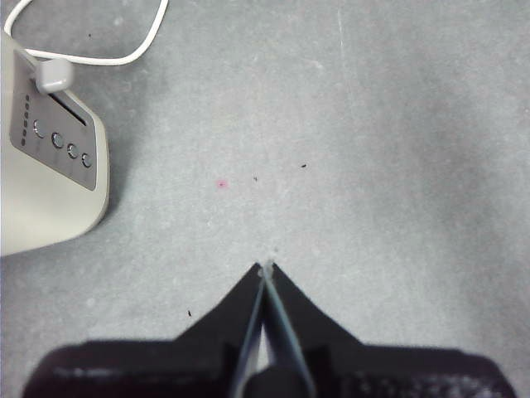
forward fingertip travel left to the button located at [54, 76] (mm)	184
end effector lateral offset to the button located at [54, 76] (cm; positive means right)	-16
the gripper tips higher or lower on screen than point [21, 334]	higher
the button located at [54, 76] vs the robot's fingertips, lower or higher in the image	higher
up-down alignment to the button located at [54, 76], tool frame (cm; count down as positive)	-6
